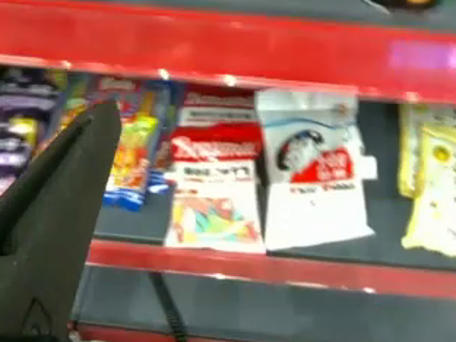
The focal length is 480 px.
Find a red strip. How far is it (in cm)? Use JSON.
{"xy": [215, 47], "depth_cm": 26.4}
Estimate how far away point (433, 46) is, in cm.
25.9
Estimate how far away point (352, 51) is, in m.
0.264
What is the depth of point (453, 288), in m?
0.634
